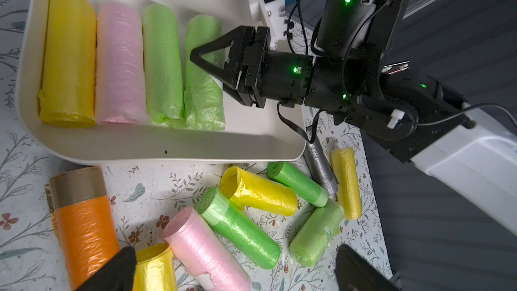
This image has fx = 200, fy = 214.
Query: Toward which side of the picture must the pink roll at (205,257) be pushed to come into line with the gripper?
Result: right
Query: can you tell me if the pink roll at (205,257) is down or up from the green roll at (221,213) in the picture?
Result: down
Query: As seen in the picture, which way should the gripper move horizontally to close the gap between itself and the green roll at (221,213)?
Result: left
